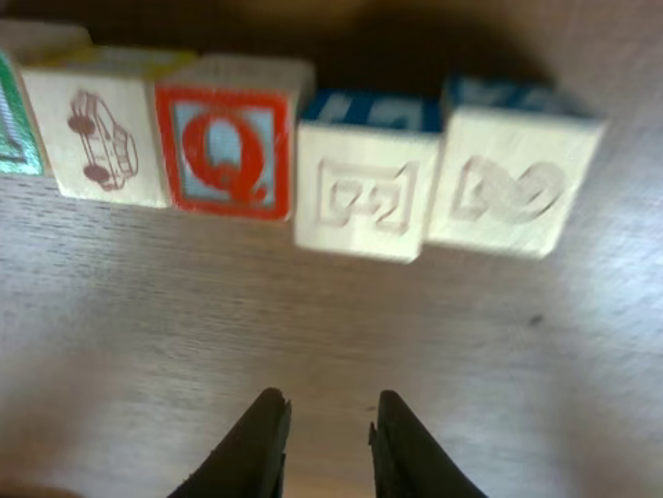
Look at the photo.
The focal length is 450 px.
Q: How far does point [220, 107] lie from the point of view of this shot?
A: I'd estimate 91 mm.
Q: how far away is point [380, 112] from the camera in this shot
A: Maybe 100 mm.
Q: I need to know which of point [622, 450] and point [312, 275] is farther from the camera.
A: Point [622, 450].
